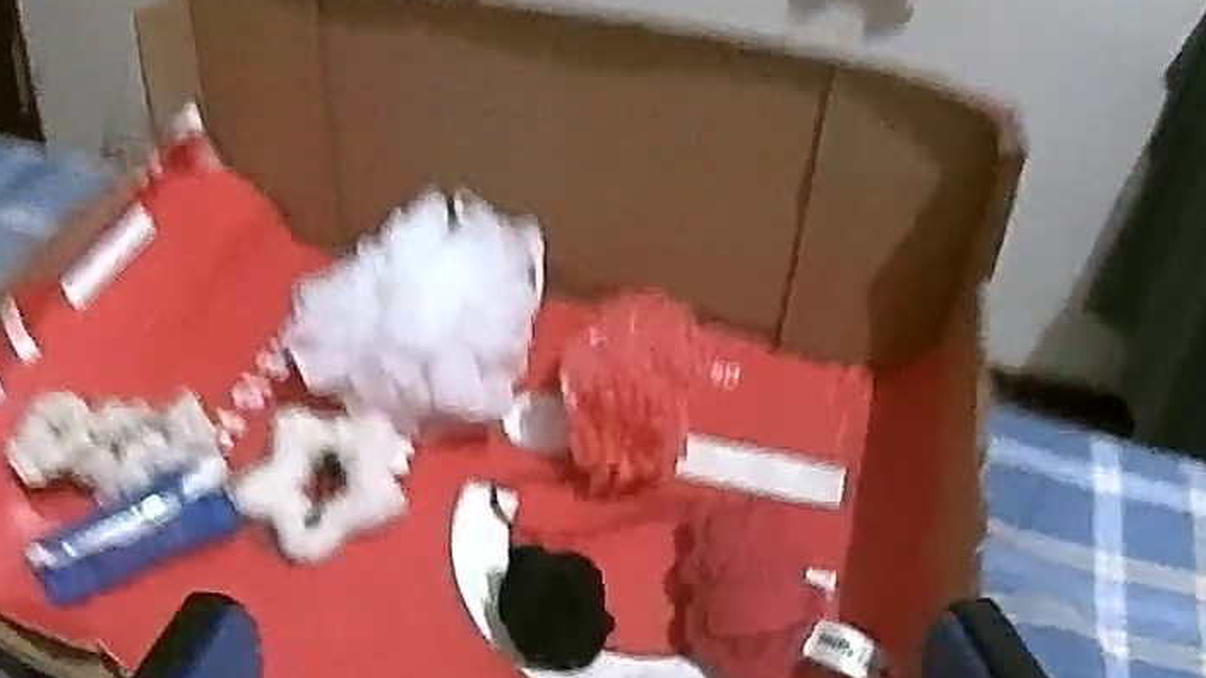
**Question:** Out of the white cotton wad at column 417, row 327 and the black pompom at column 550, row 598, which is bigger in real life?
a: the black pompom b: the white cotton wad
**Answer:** b

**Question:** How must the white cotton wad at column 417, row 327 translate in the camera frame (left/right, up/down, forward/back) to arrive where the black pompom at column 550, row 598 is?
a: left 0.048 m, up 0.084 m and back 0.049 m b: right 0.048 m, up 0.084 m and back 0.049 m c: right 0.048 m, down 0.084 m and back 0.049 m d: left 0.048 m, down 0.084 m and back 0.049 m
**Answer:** c

